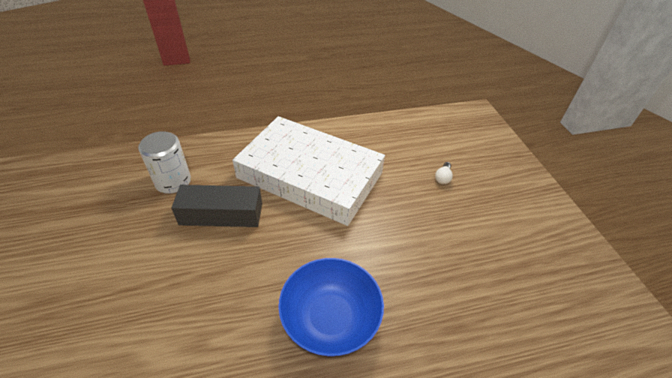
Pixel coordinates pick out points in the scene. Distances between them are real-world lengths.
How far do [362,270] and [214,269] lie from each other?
263mm

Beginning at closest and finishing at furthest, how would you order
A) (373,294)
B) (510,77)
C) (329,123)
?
1. (373,294)
2. (329,123)
3. (510,77)

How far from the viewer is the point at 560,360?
615mm

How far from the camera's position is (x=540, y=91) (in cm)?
253.1

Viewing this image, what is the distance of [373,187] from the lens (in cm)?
85.2

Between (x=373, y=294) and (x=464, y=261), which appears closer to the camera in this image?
(x=373, y=294)

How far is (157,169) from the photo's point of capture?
30.17 inches

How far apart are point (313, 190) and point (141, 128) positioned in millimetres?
1750

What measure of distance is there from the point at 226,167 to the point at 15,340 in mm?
463

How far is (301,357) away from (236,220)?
11.09 inches

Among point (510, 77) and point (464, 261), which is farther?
point (510, 77)

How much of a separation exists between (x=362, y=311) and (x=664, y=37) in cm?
212.9

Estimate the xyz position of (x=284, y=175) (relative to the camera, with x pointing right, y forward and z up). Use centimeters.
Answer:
(-10.3, 79.4, 2.8)

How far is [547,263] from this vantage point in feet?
2.41

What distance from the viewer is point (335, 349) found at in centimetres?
59.6

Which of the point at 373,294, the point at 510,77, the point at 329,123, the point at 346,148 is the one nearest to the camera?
the point at 373,294

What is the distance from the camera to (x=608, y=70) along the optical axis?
1948 millimetres

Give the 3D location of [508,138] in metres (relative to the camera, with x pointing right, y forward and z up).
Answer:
(0.427, 0.981, 0.125)

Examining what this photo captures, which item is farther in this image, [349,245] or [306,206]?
[306,206]

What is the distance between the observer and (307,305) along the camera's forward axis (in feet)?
2.16

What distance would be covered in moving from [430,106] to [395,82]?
1558 millimetres

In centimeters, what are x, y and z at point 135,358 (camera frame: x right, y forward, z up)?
(-30.2, 59.7, -25.4)

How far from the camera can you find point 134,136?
210.8 centimetres
